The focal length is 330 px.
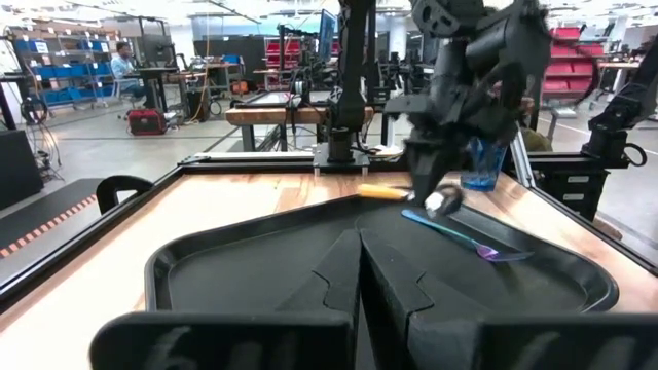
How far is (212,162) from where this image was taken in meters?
0.799

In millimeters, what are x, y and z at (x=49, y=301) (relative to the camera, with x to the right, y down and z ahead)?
(-310, 126, 363)

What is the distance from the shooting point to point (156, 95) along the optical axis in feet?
16.314

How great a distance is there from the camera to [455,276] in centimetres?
39.0

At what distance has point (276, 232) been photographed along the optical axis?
504mm

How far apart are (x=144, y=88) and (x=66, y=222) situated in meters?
3.203

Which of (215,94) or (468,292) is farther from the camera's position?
(215,94)

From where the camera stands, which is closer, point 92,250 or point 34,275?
point 34,275

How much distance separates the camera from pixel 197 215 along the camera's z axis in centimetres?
56.7

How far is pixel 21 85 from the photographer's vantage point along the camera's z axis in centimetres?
350.6

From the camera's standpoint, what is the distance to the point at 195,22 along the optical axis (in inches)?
196.39

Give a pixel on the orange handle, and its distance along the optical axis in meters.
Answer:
(380, 192), 0.605 meters

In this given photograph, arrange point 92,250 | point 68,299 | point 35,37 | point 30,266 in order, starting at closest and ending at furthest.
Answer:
point 68,299 → point 30,266 → point 92,250 → point 35,37

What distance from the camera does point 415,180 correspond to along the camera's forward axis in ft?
1.344

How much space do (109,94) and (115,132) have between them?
0.821 metres

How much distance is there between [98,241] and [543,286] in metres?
0.594

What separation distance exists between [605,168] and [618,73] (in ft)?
19.313

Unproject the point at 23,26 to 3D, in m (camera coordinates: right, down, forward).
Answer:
(-4.249, -2.223, 4.555)
